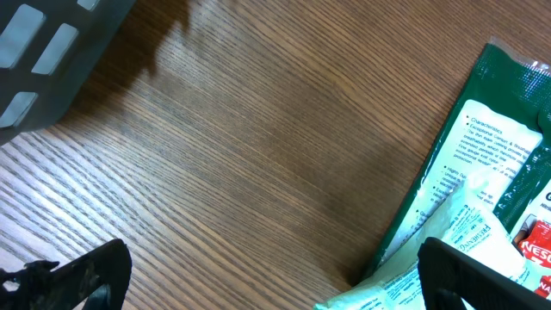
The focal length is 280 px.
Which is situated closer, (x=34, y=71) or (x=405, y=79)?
(x=34, y=71)

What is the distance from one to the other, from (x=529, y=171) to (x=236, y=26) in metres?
0.21

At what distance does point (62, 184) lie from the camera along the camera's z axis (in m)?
0.18

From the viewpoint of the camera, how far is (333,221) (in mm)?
190

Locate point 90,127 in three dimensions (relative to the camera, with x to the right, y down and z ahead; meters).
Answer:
(-0.120, -0.019, 0.180)

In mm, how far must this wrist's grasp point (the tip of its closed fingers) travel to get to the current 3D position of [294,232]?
97

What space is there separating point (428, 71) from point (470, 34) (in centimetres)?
3.6

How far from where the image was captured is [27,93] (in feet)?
0.46

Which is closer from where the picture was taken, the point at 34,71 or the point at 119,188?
the point at 34,71

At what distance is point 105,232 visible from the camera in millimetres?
187

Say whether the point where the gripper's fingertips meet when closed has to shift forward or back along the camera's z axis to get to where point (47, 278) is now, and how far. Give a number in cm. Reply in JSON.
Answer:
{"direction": "back", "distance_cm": 3.0}

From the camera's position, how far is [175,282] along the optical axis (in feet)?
0.63

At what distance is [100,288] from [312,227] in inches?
5.38

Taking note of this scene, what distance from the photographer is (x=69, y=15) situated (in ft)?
0.43

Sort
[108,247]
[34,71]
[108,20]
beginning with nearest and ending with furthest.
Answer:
1. [108,247]
2. [34,71]
3. [108,20]

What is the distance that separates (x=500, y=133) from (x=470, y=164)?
2.7cm

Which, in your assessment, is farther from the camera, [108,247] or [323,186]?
[323,186]

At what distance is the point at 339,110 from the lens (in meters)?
0.18

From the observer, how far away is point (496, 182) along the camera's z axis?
0.18 meters

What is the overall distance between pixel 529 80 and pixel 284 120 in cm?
16.3

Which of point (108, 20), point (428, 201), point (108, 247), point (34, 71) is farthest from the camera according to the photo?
point (428, 201)

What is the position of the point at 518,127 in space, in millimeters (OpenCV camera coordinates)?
(153, -18, 175)

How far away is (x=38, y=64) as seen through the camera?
0.439 ft

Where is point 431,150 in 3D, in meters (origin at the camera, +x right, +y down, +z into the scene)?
(0.103, -0.004, 0.184)

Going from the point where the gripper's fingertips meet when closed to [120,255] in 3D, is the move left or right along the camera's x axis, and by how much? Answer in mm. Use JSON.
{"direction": "left", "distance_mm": 46}

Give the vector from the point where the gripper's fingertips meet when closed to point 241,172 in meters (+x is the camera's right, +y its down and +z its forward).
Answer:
(-0.022, -0.023, 0.090)
